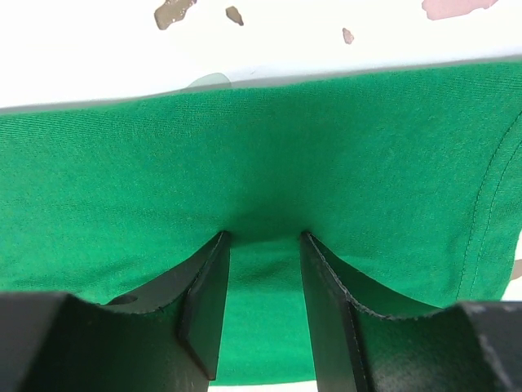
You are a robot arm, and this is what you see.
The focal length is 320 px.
side shift to align with the green cloth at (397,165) (centimetres; use signs: + is left) ... -5.2
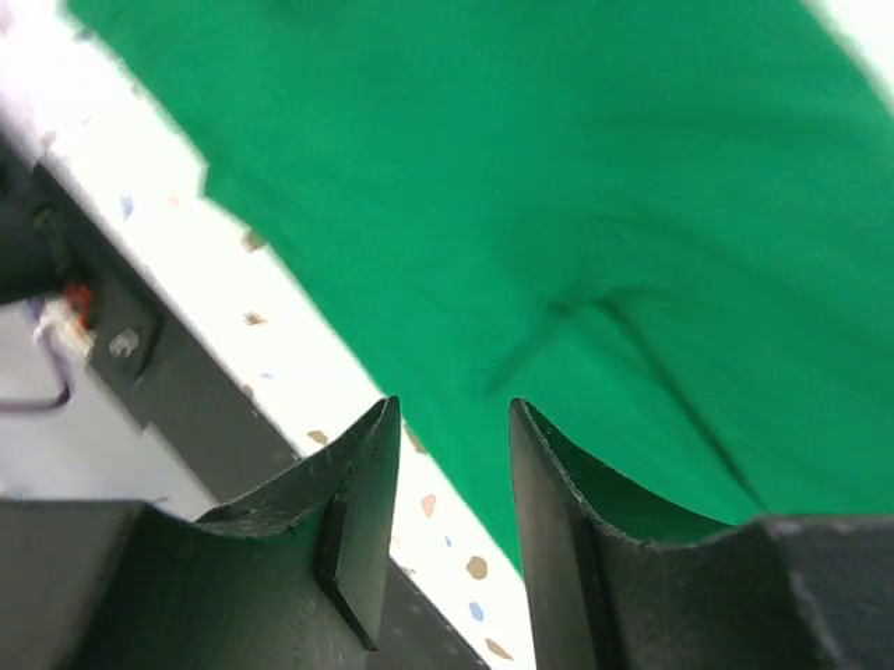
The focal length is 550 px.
side shift to align with the green cloth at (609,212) (centimetres; positive means left) ... -5.1
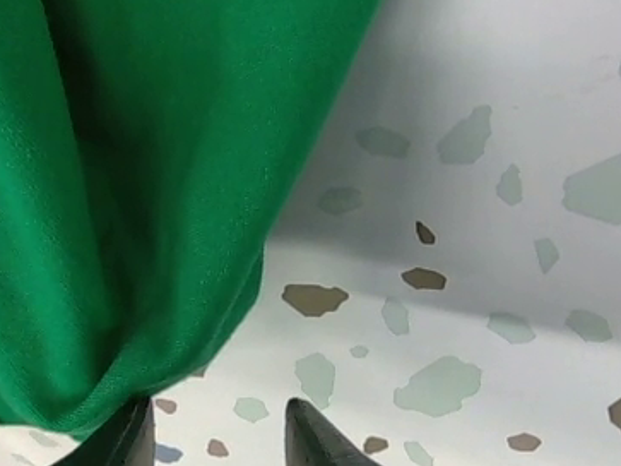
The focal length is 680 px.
side shift to align with the green cloth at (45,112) (centimetres; use signs: + is left) ... 3.3
